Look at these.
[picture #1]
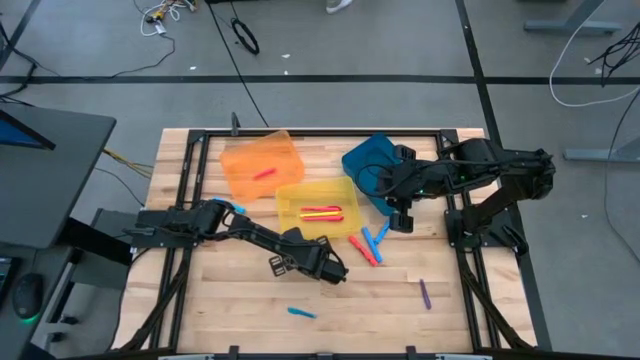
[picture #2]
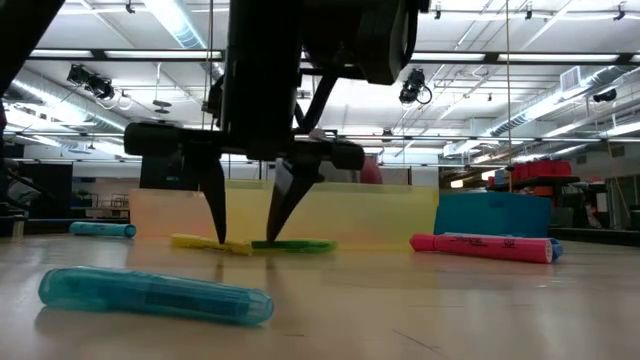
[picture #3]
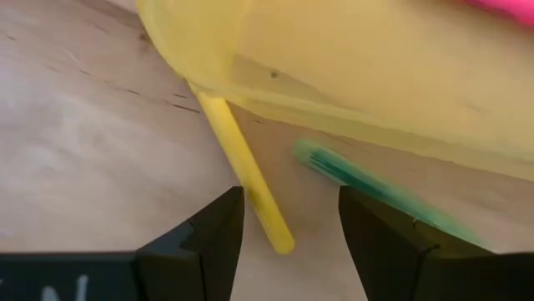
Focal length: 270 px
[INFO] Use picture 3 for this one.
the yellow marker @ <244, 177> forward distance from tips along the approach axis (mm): 9
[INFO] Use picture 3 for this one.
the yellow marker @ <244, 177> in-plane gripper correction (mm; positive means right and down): [-21, -6]
